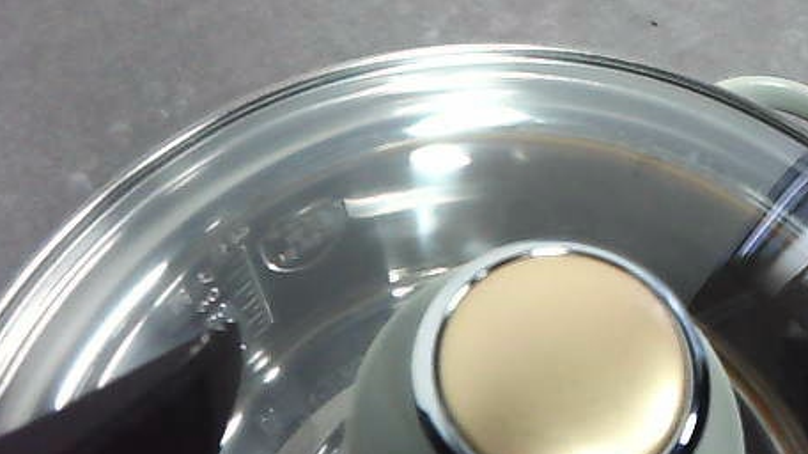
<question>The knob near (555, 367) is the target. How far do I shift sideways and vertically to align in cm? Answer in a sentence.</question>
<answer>Lining up the fingers on the knob near (555, 367) means moving them 0.7 cm right and 0.0 cm down.</answer>
